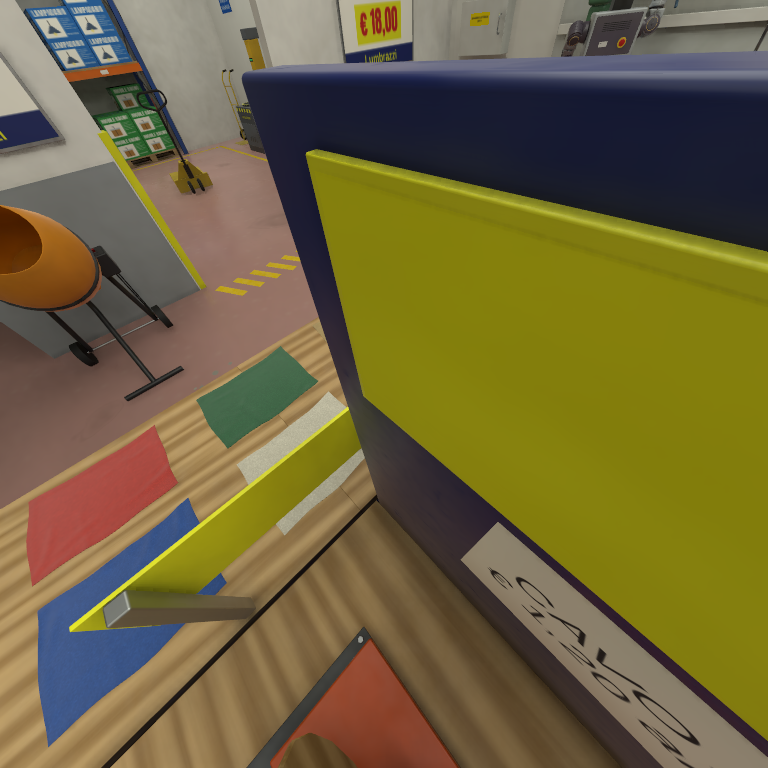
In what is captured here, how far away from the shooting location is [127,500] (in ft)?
2.21

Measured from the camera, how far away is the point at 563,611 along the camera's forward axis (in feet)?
0.67

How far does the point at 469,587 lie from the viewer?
420 mm

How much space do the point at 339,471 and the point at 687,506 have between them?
2.129ft

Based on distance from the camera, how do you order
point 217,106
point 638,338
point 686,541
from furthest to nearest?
point 217,106, point 686,541, point 638,338

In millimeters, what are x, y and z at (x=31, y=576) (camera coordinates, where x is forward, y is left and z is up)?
(588, 728, -398)

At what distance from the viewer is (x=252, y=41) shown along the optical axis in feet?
15.75

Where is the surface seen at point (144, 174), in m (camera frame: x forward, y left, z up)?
(5.737, 4.824, 4.220)

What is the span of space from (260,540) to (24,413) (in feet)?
8.89

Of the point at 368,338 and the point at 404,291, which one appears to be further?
the point at 368,338

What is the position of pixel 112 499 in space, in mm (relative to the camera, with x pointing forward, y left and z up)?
(678, 646, -275)

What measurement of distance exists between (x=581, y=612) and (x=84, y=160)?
3.25 metres

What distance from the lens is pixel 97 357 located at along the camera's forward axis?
2.34m

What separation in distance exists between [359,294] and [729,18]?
155.56 inches

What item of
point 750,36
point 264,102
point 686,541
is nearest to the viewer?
point 686,541

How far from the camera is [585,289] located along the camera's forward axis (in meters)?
0.07

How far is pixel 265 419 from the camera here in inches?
30.79

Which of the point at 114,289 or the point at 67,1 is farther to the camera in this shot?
the point at 67,1

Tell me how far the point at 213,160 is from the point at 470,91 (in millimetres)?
8320

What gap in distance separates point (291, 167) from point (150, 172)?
27.821 ft

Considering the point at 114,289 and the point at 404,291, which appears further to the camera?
the point at 114,289

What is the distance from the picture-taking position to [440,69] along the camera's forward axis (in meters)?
0.07

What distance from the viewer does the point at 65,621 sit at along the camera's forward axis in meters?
0.54
